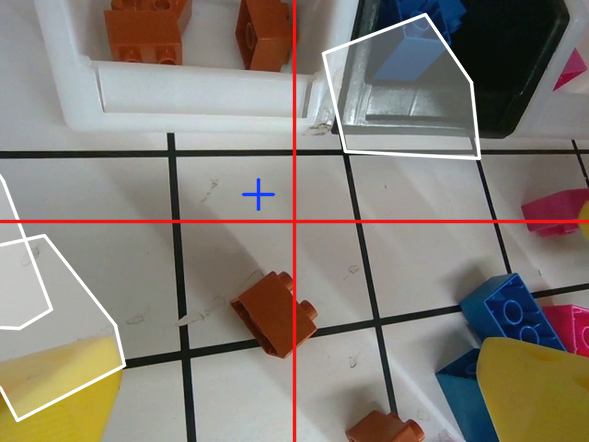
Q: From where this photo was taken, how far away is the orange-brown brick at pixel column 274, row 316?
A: It's 0.151 m away.
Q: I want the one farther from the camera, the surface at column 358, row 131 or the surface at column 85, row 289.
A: The surface at column 358, row 131 is deeper.
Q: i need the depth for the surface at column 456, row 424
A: It's 0.193 m away.
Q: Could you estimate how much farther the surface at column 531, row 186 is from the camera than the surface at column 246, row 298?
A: It's 0.105 m deeper.
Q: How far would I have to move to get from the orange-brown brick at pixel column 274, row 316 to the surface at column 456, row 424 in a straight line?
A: Estimated: 0.125 m.
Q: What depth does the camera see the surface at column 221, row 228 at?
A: Depth: 0.186 m.
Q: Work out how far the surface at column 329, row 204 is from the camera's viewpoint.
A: The surface at column 329, row 204 sits about 0.207 m away.
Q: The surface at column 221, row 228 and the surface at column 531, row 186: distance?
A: Roughly 0.220 m in a straight line.
